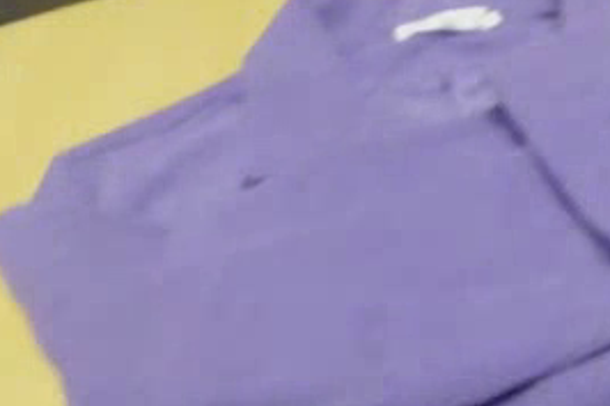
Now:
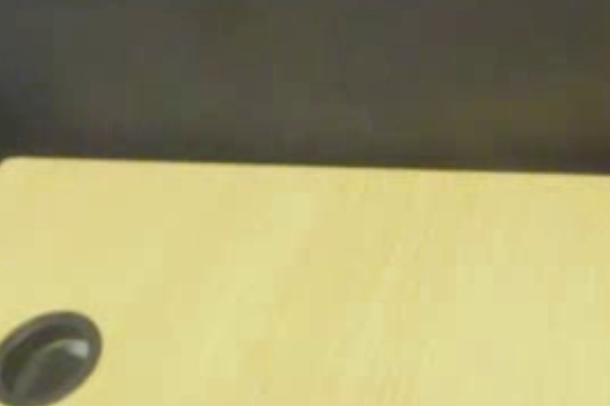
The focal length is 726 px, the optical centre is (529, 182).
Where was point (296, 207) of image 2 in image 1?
[33, 36]
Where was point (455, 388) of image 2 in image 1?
[115, 82]
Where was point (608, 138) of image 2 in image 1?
out of view
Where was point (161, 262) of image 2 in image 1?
out of view
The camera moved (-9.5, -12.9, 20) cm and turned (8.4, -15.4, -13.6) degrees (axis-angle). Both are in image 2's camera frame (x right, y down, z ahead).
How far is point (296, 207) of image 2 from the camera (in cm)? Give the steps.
In image 1: (33, 36)
Lens distortion: too large to triangulate
Depth ≈ 31.6 cm
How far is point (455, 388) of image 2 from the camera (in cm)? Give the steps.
In image 1: (115, 82)
Lens distortion: too large to triangulate
Depth ≈ 23.2 cm
